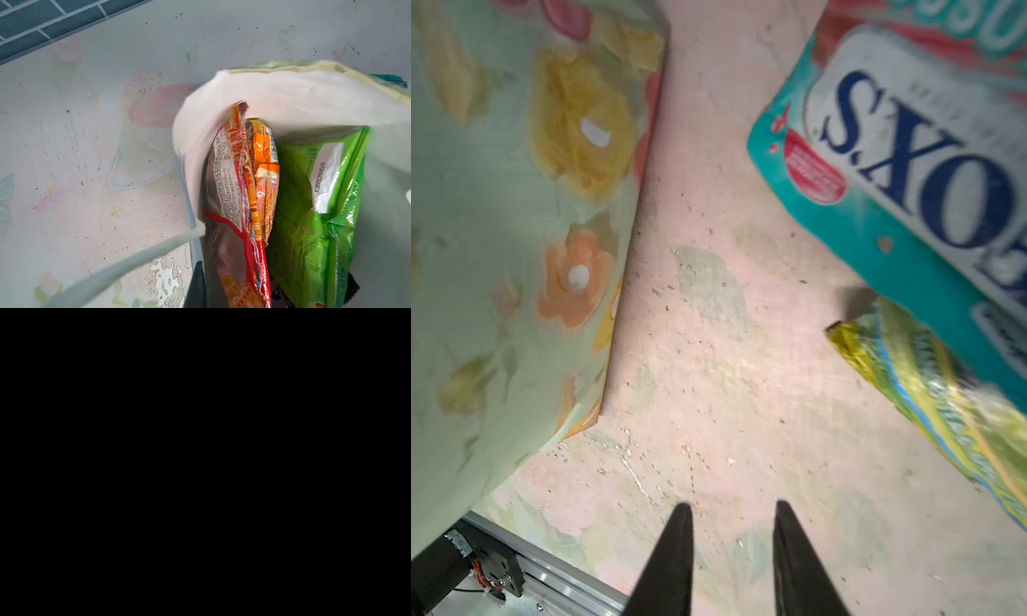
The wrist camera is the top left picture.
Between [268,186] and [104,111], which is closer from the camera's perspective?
[268,186]

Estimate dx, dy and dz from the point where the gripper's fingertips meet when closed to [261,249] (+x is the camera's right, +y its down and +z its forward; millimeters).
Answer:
(42, 10, 33)

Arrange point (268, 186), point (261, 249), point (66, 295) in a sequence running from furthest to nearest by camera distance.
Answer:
1. point (66, 295)
2. point (268, 186)
3. point (261, 249)

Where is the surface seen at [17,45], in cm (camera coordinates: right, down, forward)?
(-37.0, -20.1, 35.3)

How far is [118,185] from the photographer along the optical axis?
0.334m

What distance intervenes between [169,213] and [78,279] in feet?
0.719

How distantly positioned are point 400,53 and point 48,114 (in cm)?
68.2

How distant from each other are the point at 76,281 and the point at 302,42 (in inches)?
24.37

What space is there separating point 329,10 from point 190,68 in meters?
0.282

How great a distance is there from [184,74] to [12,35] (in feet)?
1.066

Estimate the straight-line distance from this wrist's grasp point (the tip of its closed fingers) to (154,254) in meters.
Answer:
0.285

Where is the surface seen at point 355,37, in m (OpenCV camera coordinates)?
(0.285, -0.206, 0.342)

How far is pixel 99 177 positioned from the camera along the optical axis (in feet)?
1.100

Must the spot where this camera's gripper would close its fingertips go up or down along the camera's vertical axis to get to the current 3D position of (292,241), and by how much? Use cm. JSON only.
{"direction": "down", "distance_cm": 2.5}

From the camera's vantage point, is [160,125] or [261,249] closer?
[261,249]

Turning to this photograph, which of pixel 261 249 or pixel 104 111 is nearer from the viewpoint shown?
pixel 261 249

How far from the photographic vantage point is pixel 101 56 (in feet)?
1.124

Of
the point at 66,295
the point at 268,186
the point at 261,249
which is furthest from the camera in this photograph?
the point at 66,295

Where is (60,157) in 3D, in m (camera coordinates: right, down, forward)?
(-0.283, 0.007, 0.338)

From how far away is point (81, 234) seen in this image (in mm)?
331

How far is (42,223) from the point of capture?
1.093ft

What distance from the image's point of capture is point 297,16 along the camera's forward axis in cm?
34.5

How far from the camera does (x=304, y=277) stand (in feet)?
0.495

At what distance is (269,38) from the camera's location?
34.3 centimetres

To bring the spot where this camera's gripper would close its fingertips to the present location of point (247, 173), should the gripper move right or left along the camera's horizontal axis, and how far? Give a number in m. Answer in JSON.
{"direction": "right", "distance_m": 0.032}

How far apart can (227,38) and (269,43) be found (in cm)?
8.1

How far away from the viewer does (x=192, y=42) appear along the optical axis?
0.345 metres
